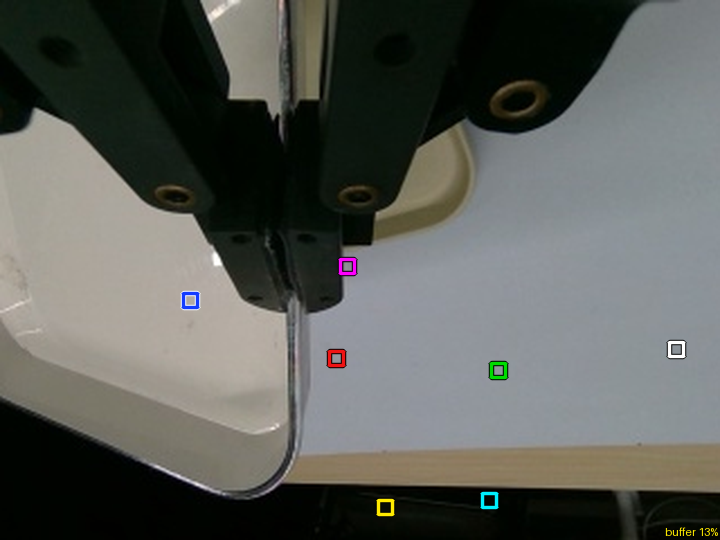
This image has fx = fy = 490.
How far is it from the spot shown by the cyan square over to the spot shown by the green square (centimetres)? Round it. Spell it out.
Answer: Eighty-four centimetres.
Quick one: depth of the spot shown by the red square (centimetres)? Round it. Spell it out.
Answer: Thirty-six centimetres.
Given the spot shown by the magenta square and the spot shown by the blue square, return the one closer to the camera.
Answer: The spot shown by the blue square.
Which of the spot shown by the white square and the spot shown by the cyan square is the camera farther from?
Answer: The spot shown by the cyan square.
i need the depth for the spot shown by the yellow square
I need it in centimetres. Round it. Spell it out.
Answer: One hundred eleven centimetres.
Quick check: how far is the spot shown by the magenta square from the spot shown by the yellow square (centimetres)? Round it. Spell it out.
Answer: Ninety-eight centimetres.
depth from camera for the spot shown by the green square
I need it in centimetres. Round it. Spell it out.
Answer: Thirty-two centimetres.
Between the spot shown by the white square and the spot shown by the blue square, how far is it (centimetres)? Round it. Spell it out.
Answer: Twenty-six centimetres.
